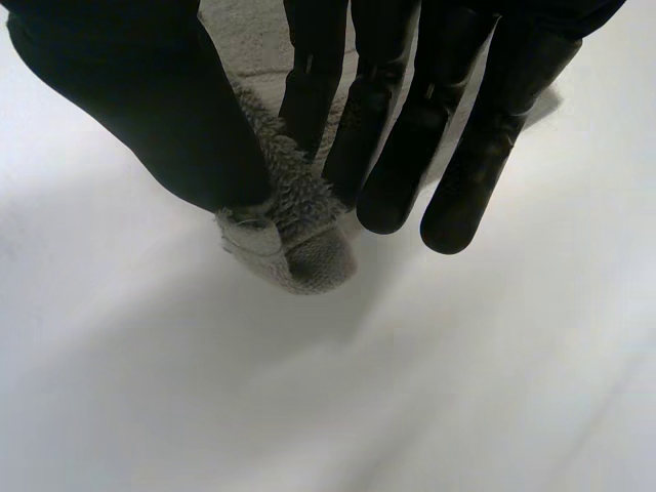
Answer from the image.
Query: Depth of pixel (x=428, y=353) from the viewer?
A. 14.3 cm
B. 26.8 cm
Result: B
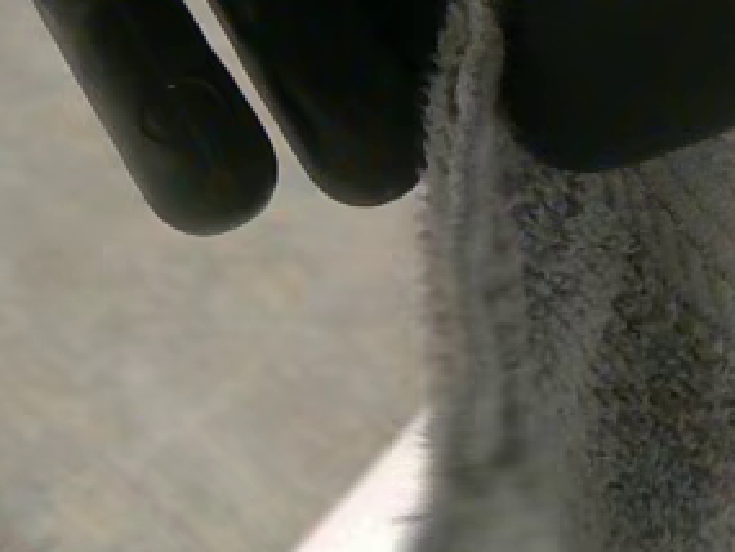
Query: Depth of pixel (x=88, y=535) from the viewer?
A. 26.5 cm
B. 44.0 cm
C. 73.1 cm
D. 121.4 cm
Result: C
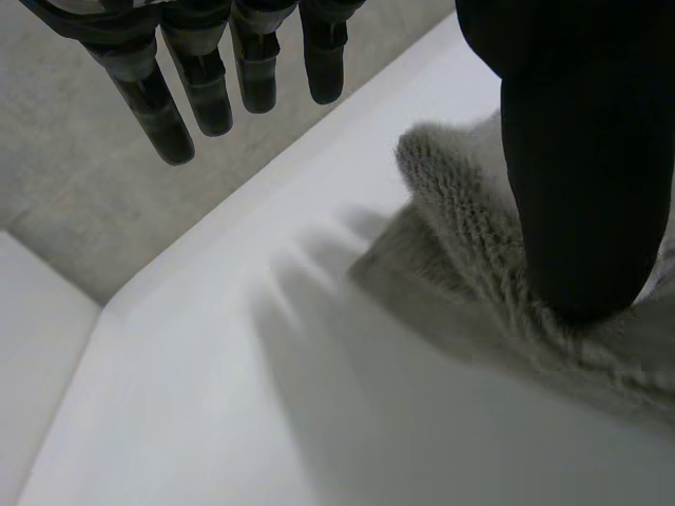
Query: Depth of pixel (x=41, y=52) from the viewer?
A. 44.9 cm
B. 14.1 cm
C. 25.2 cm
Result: A
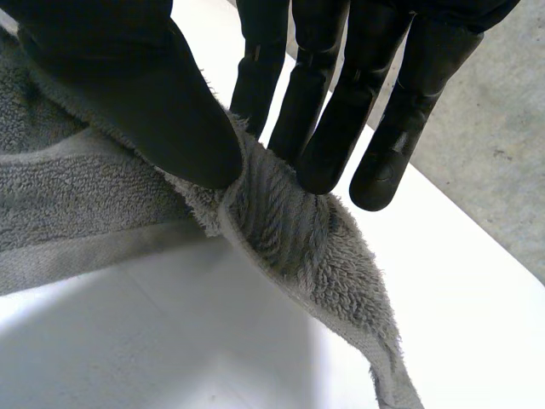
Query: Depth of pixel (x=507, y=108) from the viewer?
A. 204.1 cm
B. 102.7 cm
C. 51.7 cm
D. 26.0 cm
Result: C
